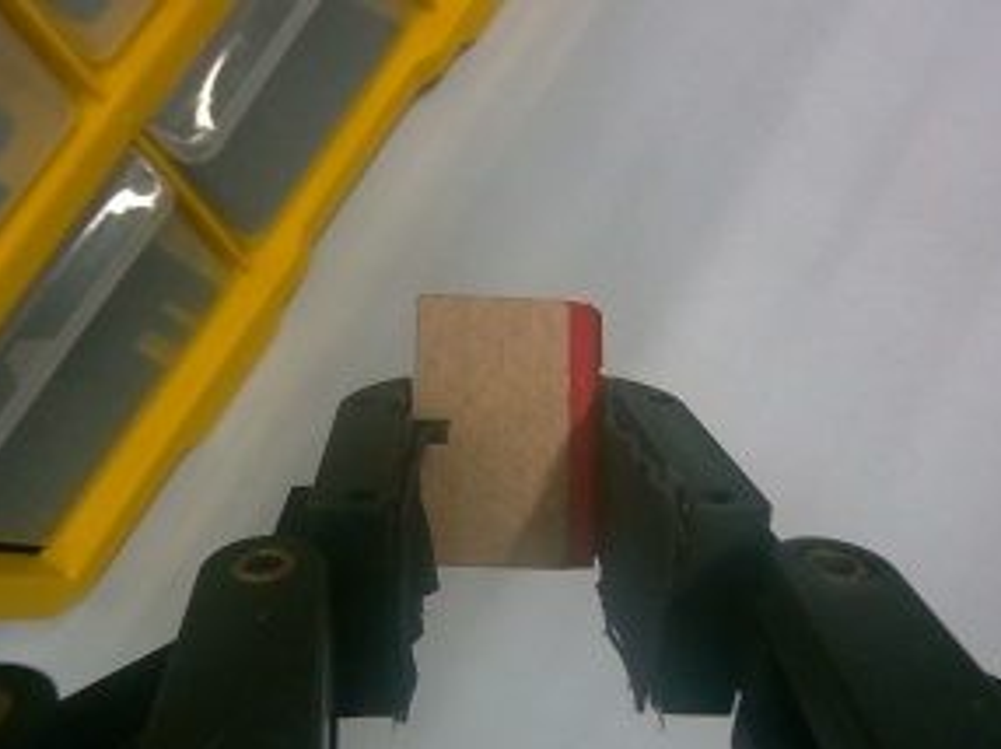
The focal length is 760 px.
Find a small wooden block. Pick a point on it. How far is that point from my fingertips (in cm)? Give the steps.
Where the fingertips would meet: pixel (498, 470), depth ≈ 11.4 cm
Small wooden block: pixel (509, 351), depth ≈ 8.9 cm
Forward = object depth - fingertip depth = 8.9 - 11.4 = -2.5 cm
Right of the fingertips ≈ -0.1 cm
Down from the fingertips ≈ -1.6 cm
Distance = √(forward² + right² + down²) = √((-2.5)² + (-0.1)² + (-1.6)²) = 3.0 cm
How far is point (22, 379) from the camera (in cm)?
18.7
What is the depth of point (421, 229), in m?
0.29
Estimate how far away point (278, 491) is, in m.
0.28
